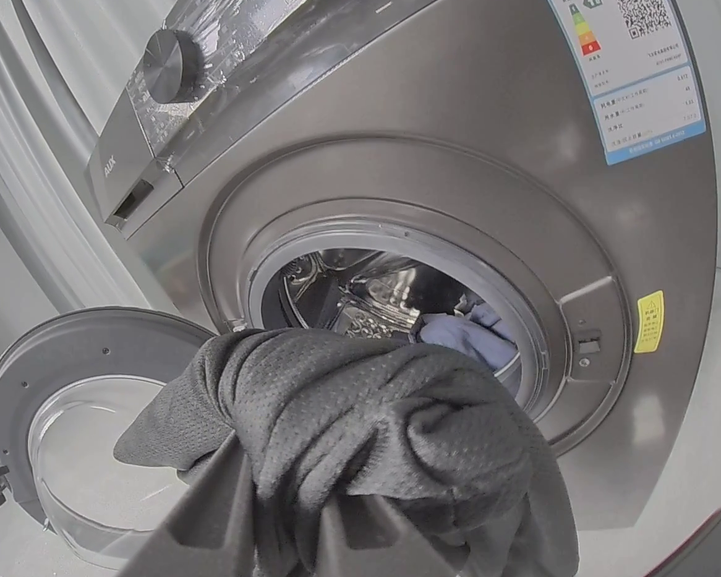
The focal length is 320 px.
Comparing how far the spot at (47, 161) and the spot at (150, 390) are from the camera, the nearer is the spot at (150, 390).
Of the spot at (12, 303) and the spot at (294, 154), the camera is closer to the spot at (294, 154).
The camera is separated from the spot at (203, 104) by 0.197 m.
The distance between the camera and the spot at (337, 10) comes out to 0.141 m.
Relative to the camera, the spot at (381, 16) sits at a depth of 0.140 m.
